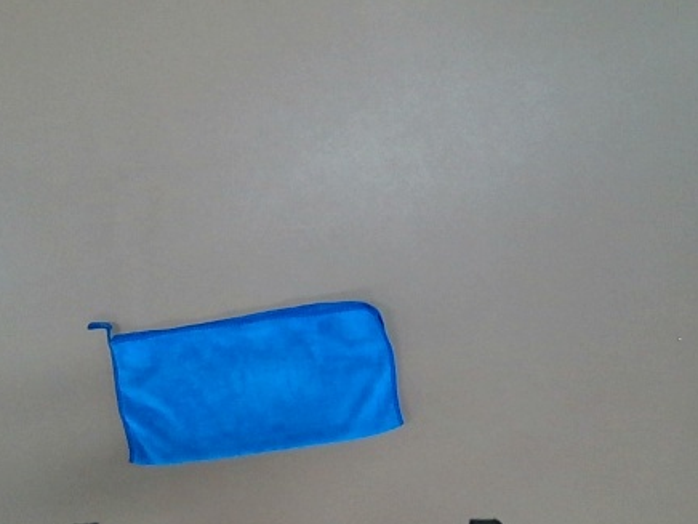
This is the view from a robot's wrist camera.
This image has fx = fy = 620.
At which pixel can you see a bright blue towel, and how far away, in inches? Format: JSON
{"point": [255, 382], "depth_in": 26}

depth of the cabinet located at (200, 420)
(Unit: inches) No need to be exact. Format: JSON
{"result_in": null}

